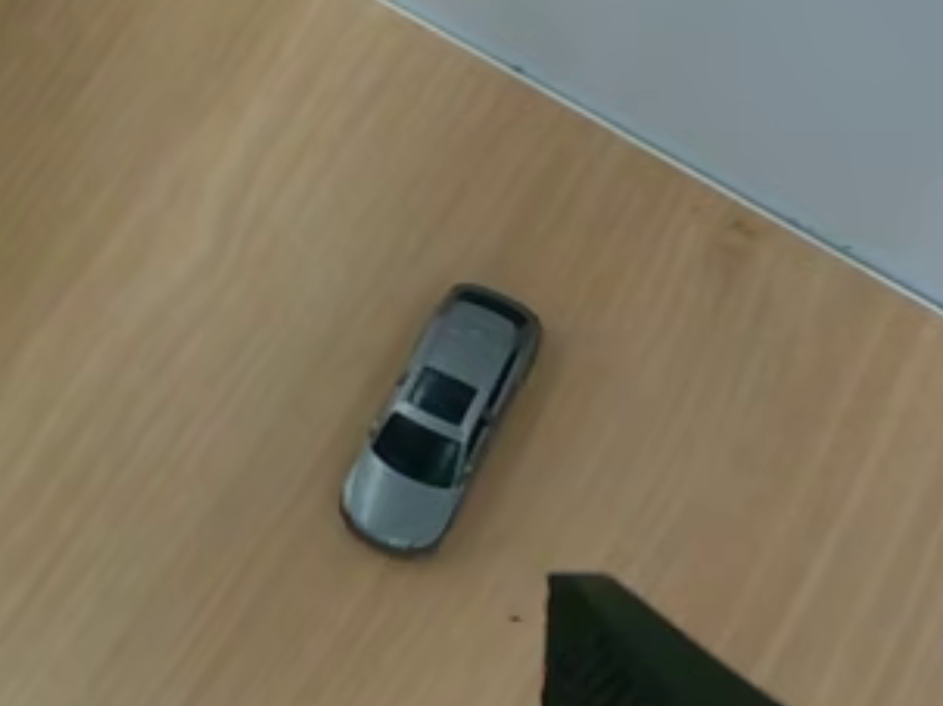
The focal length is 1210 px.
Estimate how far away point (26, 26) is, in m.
0.342
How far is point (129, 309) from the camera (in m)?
0.313
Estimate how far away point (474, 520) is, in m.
0.290
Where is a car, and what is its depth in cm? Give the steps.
Location: (474, 356)
Opposite edges: (375, 546), (502, 296)
Span in pixels = √((502 - 375)² + (546 - 296)²) = 280 px
Actual span ≈ 6.5 cm
Depth = focal length × actual span / span in pixels = 1210 × 6.5 / 280 = 28.1 cm
